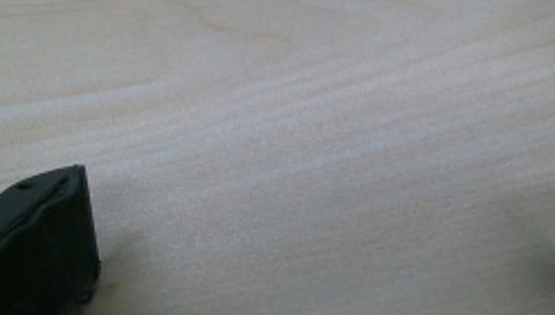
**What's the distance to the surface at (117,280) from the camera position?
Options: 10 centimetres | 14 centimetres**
10 centimetres

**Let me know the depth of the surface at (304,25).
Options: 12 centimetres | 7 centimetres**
12 centimetres

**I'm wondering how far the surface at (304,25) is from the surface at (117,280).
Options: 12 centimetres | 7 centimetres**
7 centimetres

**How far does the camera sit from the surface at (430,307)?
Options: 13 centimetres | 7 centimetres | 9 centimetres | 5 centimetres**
9 centimetres

